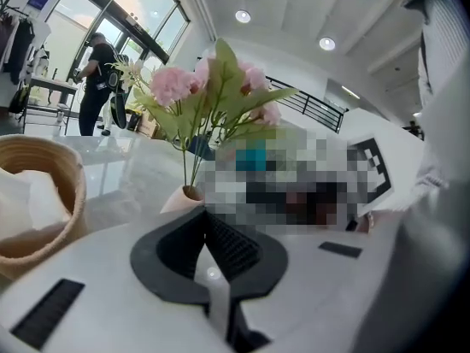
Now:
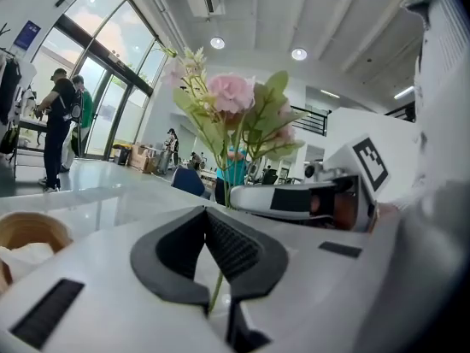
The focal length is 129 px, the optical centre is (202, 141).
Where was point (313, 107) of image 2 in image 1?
[331, 101]
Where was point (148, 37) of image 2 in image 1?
[169, 2]
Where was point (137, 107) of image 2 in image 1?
[151, 73]
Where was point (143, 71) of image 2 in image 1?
[161, 37]
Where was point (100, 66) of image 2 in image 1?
[117, 28]
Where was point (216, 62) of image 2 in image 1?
[239, 36]
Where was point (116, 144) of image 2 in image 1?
[127, 108]
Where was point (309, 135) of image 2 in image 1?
[322, 129]
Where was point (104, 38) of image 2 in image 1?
[122, 2]
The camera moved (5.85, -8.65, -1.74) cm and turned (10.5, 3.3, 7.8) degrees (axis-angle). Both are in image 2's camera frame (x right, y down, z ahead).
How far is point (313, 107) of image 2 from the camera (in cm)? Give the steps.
Match in image 1: (331, 101)
Lens distortion: too large to triangulate
Depth ≈ 566.8 cm
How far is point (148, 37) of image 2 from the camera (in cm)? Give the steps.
Match in image 1: (169, 2)
Lens distortion: too large to triangulate
Depth ≈ 354.6 cm
